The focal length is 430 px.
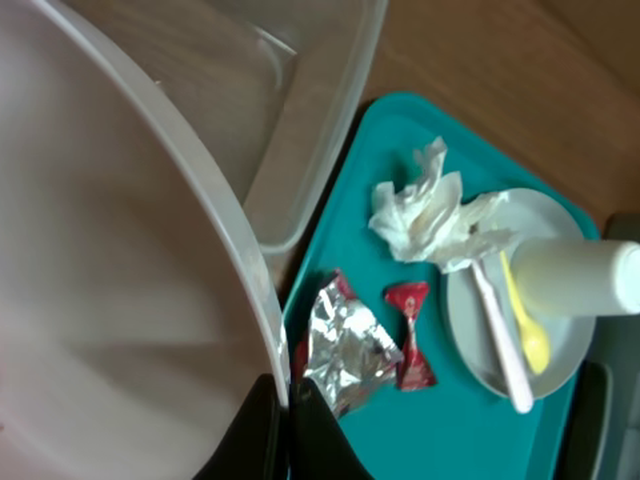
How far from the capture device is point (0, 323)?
129 millimetres

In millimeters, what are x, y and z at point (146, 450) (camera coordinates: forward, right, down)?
(133, -56, 67)

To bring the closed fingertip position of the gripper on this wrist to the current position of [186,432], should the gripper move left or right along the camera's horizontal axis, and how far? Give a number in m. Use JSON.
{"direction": "left", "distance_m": 0.032}

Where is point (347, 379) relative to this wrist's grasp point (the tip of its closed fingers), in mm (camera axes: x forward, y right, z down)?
(212, 27, 64)

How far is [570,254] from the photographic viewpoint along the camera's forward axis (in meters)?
0.379

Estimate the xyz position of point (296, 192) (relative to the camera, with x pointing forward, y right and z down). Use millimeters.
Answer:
(237, -13, -26)

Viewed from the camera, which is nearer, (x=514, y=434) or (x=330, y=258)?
(x=330, y=258)

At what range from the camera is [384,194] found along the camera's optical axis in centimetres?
33.7

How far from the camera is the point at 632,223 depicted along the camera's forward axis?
47.1 centimetres

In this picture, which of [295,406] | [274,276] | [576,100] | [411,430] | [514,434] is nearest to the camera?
[295,406]

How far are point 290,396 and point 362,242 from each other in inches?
10.56

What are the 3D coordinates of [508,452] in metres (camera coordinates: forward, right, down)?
(0.403, 0.170, 0.192)

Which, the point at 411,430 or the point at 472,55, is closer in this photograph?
the point at 411,430

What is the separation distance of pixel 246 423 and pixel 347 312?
9.91 inches

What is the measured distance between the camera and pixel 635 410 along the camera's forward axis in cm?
40.1

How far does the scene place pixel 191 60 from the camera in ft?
0.979

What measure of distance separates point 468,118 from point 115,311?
376 millimetres

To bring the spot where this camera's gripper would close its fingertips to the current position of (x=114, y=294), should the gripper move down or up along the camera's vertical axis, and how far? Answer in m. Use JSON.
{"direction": "up", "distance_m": 0.019}

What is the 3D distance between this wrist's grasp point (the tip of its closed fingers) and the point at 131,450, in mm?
74

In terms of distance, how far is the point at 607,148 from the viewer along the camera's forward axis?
500 millimetres

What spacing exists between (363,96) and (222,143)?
12.9cm

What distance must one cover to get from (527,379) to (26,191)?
0.394m

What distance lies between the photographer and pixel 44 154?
0.337 ft

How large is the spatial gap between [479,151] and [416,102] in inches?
3.07

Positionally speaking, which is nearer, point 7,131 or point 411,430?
point 7,131

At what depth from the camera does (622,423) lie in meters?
0.403

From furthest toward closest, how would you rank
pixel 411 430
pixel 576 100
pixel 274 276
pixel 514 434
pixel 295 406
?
1. pixel 576 100
2. pixel 514 434
3. pixel 411 430
4. pixel 274 276
5. pixel 295 406
